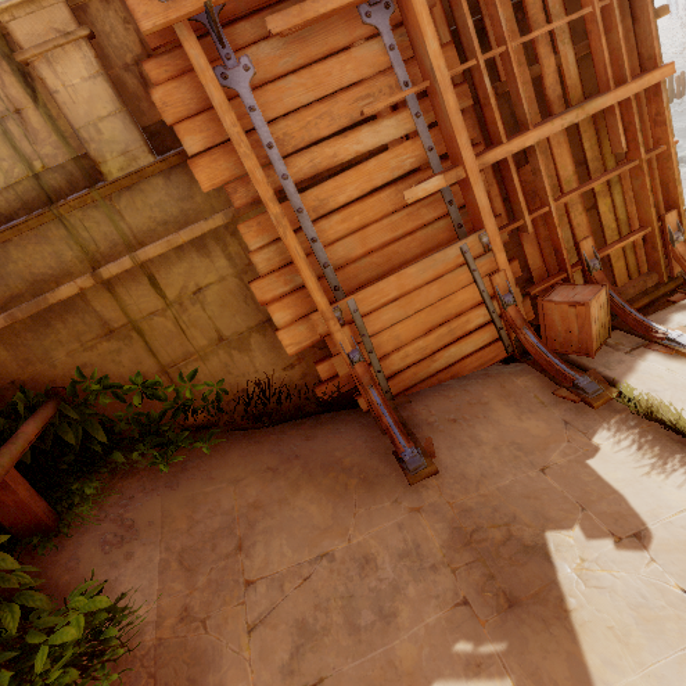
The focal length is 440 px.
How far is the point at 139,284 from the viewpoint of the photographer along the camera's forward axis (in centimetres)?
459

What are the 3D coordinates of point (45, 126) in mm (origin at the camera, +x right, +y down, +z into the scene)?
(-2679, -1969, 4083)

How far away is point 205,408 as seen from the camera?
16.1ft

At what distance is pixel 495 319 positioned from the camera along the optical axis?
199 inches

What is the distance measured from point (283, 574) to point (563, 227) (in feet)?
15.7

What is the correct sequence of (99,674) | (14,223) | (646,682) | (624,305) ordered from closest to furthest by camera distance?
1. (646,682)
2. (99,674)
3. (14,223)
4. (624,305)

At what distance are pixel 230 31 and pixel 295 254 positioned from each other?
206 cm

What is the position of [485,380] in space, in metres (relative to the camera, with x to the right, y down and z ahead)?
(1.62, 0.41, 4.93)

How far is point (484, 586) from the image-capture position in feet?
9.71

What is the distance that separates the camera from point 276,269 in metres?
4.67

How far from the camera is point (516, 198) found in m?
4.80

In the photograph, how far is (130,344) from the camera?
4770mm

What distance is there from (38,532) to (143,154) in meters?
3.45

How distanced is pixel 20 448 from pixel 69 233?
1.94m

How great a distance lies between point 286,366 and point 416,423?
1.64 metres

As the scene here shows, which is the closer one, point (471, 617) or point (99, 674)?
point (471, 617)

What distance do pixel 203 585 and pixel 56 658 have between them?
3.15ft

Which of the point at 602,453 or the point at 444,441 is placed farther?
the point at 444,441

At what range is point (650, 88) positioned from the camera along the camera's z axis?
188 inches

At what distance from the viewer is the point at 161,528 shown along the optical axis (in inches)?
162

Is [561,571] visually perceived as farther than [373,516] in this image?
No

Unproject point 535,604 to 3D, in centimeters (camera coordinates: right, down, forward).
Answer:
(118, 158, 274)

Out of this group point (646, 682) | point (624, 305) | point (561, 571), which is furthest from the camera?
point (624, 305)
